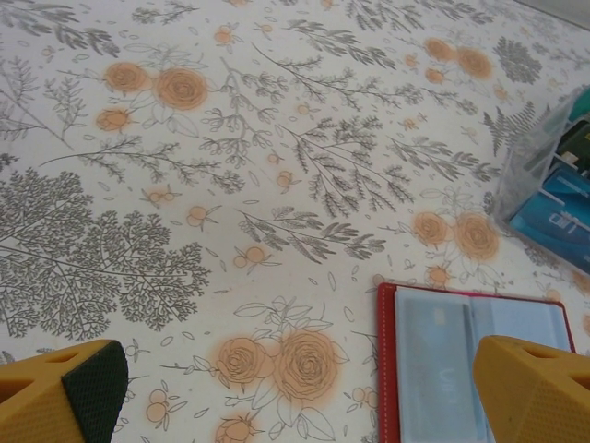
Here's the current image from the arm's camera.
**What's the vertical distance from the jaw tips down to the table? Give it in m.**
0.140

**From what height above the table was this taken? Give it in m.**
0.236

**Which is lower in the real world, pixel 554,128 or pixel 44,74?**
pixel 44,74

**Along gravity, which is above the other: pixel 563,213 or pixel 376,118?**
pixel 563,213

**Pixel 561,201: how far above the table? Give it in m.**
0.041

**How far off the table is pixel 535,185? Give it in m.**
0.040

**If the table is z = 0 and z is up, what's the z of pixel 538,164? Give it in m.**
0.042

